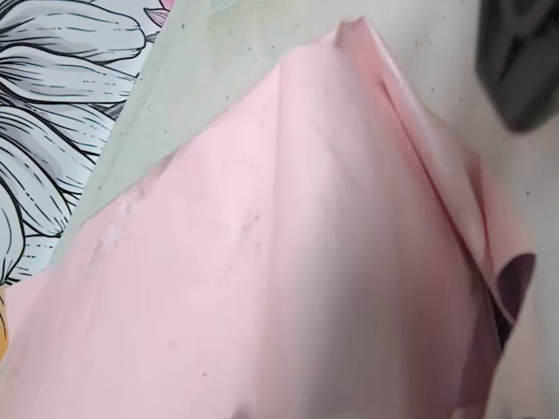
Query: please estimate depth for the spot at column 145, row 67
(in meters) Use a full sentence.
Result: From the viewpoint of this photo, the spot at column 145, row 67 is 0.429 meters away.
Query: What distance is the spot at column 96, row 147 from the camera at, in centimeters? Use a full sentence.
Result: From the viewpoint of this photo, the spot at column 96, row 147 is 48.3 centimeters away.
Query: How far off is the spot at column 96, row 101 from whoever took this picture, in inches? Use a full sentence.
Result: The camera sees the spot at column 96, row 101 at a depth of 18.5 inches.
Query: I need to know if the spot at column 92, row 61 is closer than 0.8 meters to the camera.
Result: Yes
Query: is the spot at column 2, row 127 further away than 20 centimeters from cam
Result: Yes
